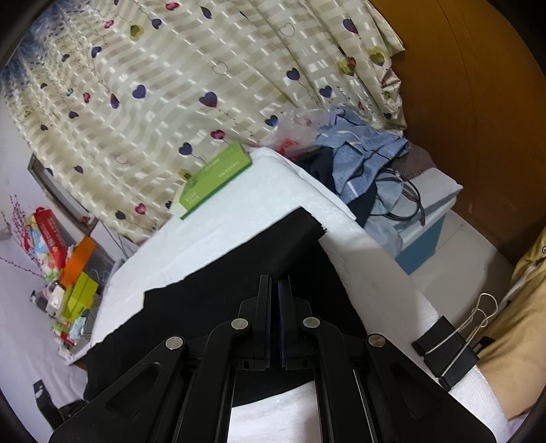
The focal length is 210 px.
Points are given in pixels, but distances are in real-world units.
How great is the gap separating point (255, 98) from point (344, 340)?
0.706 metres

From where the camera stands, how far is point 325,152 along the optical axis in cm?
52.8

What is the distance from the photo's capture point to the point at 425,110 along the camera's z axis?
0.509m

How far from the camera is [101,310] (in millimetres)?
512

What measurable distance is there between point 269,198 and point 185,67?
1.749 ft

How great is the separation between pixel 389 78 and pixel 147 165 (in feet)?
2.956

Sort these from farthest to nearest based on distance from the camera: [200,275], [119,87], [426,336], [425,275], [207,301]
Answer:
[425,275] → [119,87] → [200,275] → [207,301] → [426,336]

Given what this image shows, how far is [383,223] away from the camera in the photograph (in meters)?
0.490

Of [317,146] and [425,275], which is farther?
[425,275]

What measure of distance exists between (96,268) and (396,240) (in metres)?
1.141

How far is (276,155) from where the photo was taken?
0.460 metres

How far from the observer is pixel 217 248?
328mm

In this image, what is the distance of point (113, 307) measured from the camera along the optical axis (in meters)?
0.459

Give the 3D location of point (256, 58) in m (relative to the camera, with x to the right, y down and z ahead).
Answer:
(-0.047, -0.518, 0.483)

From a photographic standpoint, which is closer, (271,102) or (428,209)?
(428,209)

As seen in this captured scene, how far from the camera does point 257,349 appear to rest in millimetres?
68

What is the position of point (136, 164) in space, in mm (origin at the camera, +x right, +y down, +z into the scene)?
(-462, -221, 587)
